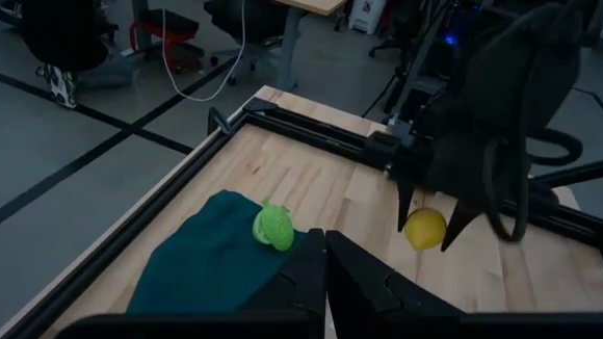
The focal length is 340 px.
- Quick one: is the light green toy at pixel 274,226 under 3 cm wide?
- no
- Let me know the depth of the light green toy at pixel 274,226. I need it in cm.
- about 47.7 cm
